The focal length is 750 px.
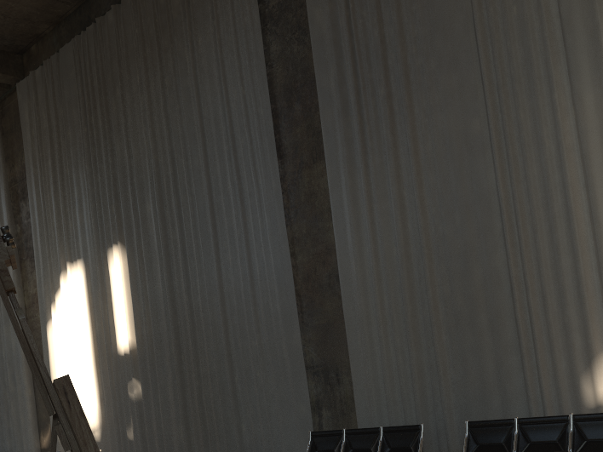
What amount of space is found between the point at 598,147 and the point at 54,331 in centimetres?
1171

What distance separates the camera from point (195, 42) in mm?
12641

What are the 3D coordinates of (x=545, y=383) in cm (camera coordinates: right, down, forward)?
(265, 170, 787)

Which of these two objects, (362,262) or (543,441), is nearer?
(543,441)

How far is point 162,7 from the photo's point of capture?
13.4m

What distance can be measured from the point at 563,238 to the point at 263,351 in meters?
5.00

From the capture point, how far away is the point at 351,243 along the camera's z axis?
32.8 ft

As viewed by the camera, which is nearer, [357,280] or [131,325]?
[357,280]

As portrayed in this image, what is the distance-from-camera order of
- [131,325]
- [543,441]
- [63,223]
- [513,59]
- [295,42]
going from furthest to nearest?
1. [63,223]
2. [131,325]
3. [295,42]
4. [513,59]
5. [543,441]

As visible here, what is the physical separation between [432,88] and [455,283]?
238 cm

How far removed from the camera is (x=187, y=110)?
41.8 feet

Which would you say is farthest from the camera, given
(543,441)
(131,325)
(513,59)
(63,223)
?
(63,223)

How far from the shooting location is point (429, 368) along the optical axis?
9.03 meters

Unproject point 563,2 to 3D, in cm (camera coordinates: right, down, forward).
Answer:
(276, -232, 810)

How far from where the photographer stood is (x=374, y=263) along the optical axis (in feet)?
31.6

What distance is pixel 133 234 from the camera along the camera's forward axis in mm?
13795

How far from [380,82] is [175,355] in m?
5.80

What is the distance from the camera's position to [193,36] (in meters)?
12.7

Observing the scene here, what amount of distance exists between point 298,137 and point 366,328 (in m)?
3.08

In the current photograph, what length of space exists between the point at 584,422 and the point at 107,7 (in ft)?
39.0

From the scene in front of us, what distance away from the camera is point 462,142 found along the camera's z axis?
351 inches

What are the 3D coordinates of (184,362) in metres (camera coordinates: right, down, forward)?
(-1.98, 2.30, 12.60)

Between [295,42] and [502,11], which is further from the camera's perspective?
[295,42]
